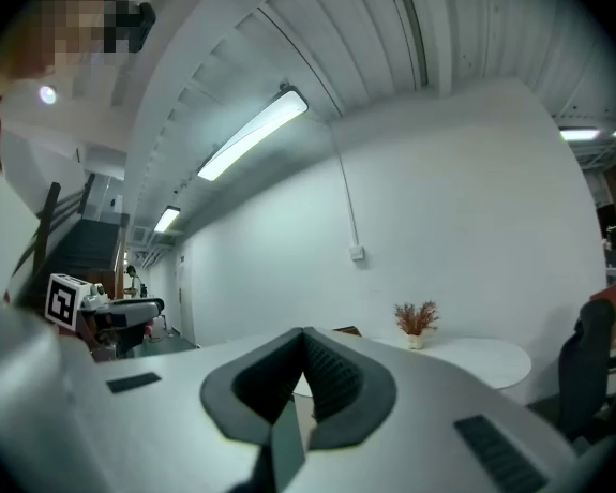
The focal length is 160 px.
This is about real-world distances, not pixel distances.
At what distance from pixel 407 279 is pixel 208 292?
253.6cm

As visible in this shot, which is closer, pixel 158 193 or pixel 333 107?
pixel 333 107

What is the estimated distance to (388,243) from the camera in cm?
100.4

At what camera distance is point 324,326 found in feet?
3.838

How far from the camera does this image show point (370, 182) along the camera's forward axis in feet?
3.633

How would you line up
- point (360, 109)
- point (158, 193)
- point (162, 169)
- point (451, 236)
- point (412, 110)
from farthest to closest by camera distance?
point (158, 193)
point (162, 169)
point (360, 109)
point (412, 110)
point (451, 236)

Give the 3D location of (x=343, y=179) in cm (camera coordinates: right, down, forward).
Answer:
(28.6, -53.6, 122.8)

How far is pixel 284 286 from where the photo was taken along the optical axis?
1.417 metres

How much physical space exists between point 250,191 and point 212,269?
4.205 ft

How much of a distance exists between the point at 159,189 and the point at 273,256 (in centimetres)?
219.8

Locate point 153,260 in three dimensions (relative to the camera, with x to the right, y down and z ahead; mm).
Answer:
(-5280, 512, 4223)

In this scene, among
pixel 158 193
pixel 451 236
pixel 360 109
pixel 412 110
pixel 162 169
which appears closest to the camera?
pixel 451 236

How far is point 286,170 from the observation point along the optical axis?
1.585 metres

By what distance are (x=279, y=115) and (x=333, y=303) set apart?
1.383m

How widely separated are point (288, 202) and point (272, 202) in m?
0.229

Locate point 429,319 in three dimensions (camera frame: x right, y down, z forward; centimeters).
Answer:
(64.6, 39.0, 70.8)

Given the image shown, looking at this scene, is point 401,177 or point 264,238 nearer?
point 401,177

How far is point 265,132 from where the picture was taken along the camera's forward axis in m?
1.019

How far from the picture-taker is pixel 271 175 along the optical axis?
1.710 m

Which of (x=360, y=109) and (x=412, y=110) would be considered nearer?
(x=412, y=110)

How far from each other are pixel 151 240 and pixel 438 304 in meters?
5.049

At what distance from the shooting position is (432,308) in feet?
2.400

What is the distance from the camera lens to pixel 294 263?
1.389 meters
